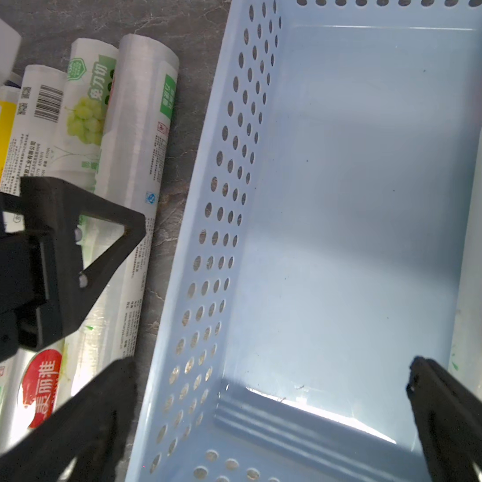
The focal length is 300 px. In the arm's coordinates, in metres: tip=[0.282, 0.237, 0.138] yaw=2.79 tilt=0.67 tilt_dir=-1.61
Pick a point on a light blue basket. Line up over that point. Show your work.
Light blue basket: at (313, 288)
Where the gripper would land: (311, 318)
Error right in the picture ≈ 0.003 m
Error up in the picture ≈ 0.019 m
Picture right, in the arm's axes = (cos(yaw), sin(yaw)) = (cos(2.79), sin(2.79)) = (-0.939, 0.344)
Picture up, in the arm's axes = (-sin(yaw), cos(yaw)) = (-0.344, -0.939)
Move = error right * picture right + error up * picture up = 0.003 * (-0.939, 0.344) + 0.019 * (-0.344, -0.939) = (-0.009, -0.017) m
New position = tip + move = (0.282, 0.237) + (-0.009, -0.017) = (0.273, 0.220) m
Distance to move = sqrt((-0.009)^2 + (-0.017)^2) = 0.019 m
Lined up before the move (within 0.02 m)? 0.019 < 0.02, so yes
